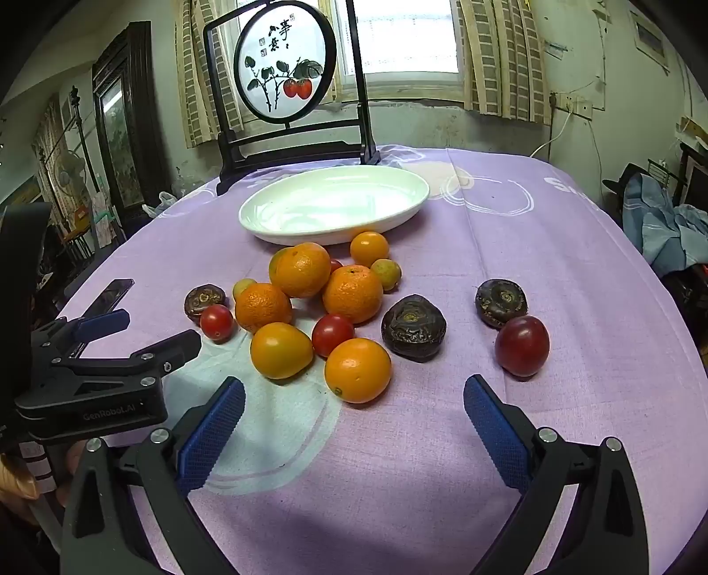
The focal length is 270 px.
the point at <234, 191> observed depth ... 20.2 inches
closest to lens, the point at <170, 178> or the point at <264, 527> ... the point at <264, 527>
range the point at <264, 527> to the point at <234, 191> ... 23.1 inches
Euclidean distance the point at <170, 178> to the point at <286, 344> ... 70.6 inches
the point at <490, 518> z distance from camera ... 3.7 inches
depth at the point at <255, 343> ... 6.6 inches
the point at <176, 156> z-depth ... 48.4 inches
